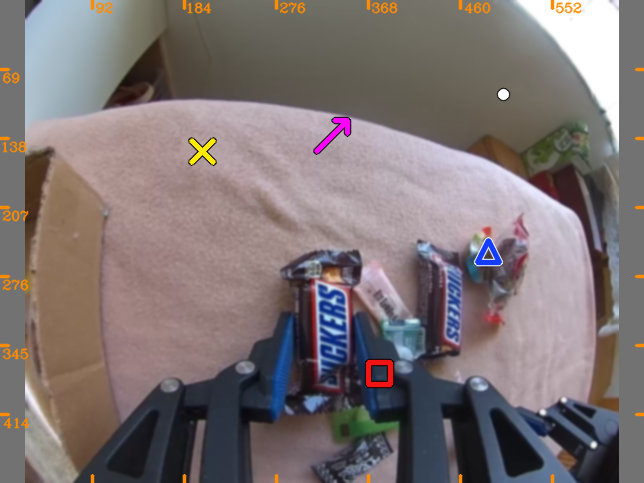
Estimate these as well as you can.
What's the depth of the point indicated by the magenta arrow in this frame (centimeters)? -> 17.7
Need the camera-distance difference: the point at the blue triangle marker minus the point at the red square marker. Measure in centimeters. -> 8.3
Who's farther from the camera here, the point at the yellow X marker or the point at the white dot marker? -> point at the white dot marker
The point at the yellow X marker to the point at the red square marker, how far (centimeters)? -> 15.3
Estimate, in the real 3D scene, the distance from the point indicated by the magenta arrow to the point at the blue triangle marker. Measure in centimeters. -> 14.5
